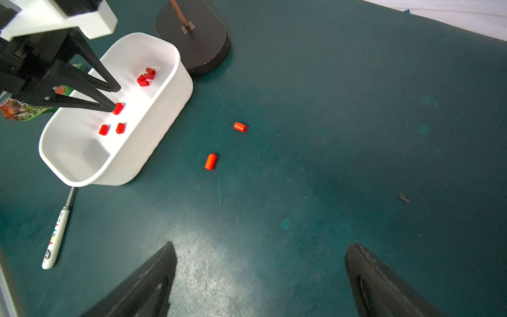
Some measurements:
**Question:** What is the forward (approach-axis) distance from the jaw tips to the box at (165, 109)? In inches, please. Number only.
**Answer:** 9.1

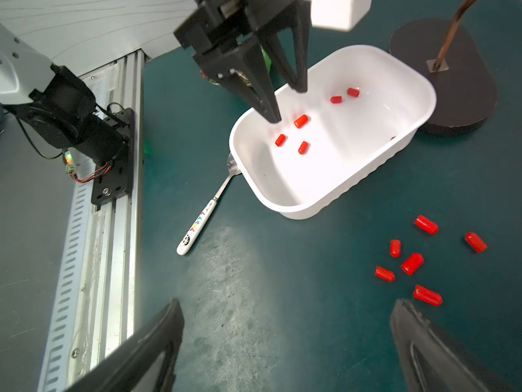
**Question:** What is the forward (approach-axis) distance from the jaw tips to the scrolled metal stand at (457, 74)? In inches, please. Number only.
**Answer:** 12.1

